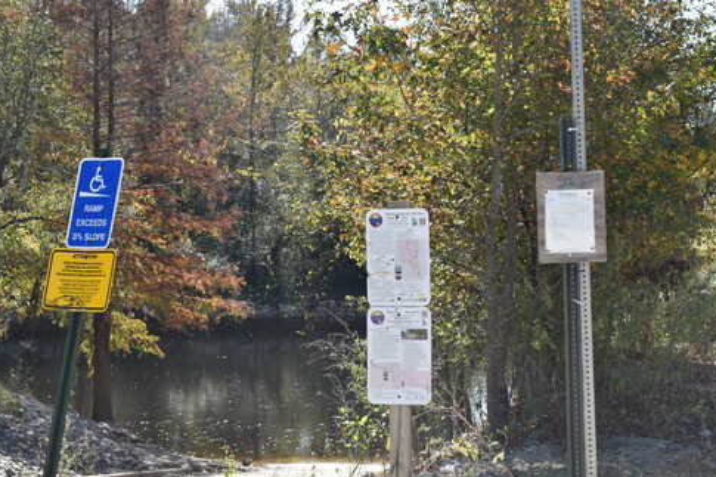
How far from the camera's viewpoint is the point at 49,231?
19238mm

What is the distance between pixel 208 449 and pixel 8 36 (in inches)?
355

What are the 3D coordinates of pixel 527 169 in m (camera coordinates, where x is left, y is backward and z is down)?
(-1.71, -9.77, -0.70)

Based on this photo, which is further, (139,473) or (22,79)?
(22,79)

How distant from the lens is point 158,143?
1979cm

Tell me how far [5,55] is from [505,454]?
13818 mm

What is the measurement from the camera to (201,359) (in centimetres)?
3267

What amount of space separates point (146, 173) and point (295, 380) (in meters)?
8.66

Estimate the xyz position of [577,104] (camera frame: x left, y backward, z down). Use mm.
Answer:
(-1182, -5208, -722)

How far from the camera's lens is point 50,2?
63.3 feet

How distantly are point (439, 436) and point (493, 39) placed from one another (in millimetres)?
4176

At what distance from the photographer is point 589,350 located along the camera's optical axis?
5120 millimetres

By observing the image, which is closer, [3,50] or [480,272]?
[480,272]

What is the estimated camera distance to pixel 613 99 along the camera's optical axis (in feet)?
30.2

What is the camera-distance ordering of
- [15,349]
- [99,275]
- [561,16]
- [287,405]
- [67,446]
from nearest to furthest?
1. [99,275]
2. [561,16]
3. [67,446]
4. [287,405]
5. [15,349]

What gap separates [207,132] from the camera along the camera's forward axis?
21.5 m

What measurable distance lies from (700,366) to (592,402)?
825cm

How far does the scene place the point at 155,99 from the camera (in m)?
20.5

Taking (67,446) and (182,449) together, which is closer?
(67,446)

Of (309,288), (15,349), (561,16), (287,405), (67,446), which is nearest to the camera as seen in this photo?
(561,16)

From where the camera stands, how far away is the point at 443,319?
10391 millimetres

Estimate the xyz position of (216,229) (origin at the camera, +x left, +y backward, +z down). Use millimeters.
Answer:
(2989, -20436, -186)

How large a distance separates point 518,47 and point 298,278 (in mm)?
28372
